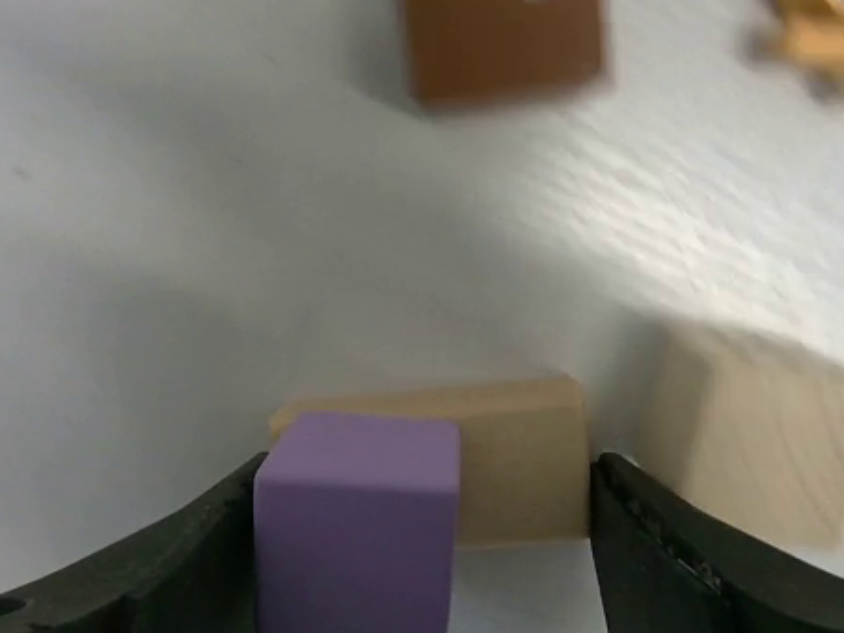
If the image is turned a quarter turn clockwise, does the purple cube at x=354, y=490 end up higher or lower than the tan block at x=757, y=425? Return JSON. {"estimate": "higher"}
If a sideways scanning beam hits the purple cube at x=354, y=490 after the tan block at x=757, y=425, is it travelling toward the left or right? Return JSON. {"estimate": "left"}
